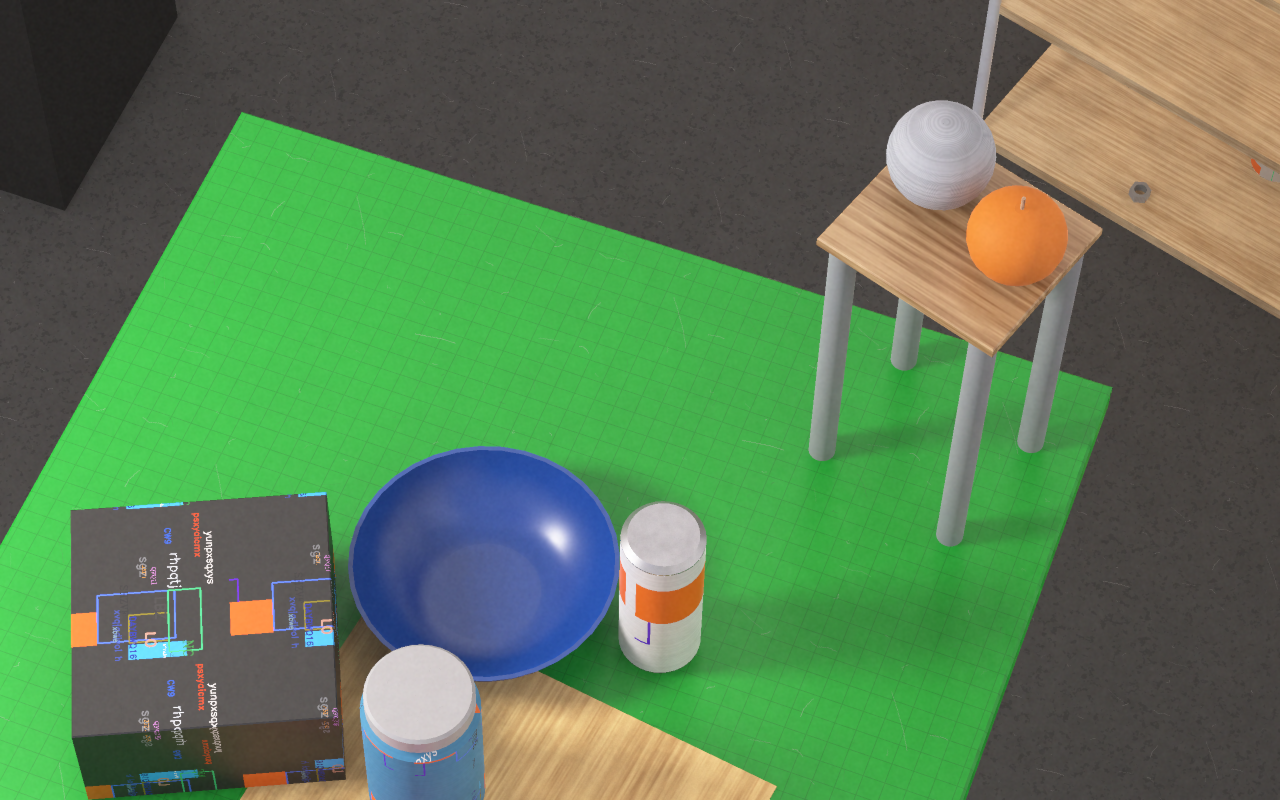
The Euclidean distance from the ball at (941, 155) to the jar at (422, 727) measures 0.5 meters.
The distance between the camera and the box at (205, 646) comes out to 2.1 meters.
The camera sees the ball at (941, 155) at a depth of 2.1 meters.
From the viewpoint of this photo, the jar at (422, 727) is 2.0 meters away.
